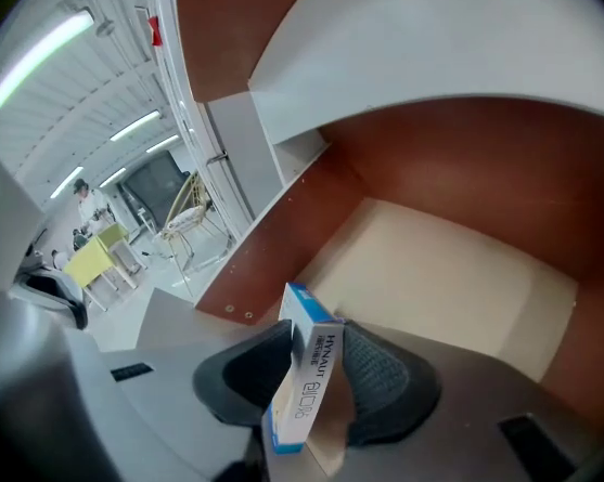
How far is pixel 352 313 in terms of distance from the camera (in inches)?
6.38

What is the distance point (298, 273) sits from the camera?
0.25 m

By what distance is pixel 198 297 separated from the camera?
0.636ft

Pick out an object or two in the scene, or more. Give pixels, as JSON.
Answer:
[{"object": "small box", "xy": [295, 405]}]

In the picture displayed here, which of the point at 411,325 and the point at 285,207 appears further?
the point at 285,207

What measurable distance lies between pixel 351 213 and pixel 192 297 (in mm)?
1565

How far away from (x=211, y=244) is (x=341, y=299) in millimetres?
1924

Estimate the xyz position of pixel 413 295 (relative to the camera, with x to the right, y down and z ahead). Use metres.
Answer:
(0.105, 0.051, 0.131)

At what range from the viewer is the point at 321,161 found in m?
0.19

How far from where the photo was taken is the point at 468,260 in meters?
0.11

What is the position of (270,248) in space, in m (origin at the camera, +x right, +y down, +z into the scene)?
(-0.040, 0.010, 0.211)

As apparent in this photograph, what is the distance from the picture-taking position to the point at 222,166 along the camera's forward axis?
0.45m

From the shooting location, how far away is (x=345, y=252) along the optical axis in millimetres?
213

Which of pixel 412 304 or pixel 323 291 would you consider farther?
pixel 323 291

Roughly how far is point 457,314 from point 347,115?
167 millimetres

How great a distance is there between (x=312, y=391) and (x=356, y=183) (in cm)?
24.2

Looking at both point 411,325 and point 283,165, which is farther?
point 283,165

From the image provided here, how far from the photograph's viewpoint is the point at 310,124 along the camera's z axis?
10.1cm
